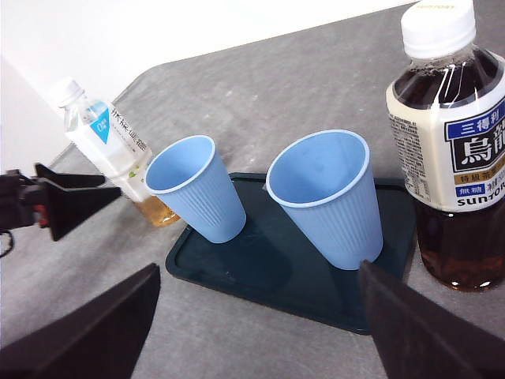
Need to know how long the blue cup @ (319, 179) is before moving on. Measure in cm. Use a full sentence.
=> In real life, the blue cup @ (319, 179) is about 11.7 centimetres long.
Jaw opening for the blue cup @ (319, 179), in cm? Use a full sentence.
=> The width across the blue cup @ (319, 179) works out to 7.2 centimetres.
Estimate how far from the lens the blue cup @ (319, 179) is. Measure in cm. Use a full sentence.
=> In this image, the depth of the blue cup @ (319, 179) is roughly 32.3 centimetres.
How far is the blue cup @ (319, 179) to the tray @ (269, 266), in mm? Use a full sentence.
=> distance from the blue cup @ (319, 179) to the tray @ (269, 266) is roughly 105 millimetres
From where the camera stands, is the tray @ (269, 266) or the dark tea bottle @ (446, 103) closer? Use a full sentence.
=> The nearer to the camera, of the tray @ (269, 266) and the dark tea bottle @ (446, 103), is the dark tea bottle.
